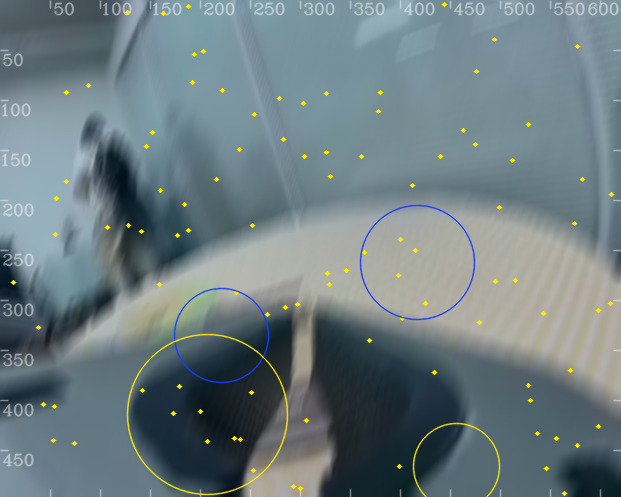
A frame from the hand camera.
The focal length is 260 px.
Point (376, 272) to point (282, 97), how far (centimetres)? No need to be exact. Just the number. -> 83
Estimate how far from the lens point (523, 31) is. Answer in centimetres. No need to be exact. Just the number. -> 38
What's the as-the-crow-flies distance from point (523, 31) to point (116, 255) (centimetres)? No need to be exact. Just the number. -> 269
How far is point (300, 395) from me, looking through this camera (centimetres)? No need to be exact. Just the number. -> 27
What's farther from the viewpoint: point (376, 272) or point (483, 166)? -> point (483, 166)
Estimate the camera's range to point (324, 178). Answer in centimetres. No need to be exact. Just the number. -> 100
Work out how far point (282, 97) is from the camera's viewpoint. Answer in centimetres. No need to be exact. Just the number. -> 92
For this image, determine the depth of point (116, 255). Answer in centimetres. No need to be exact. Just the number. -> 188
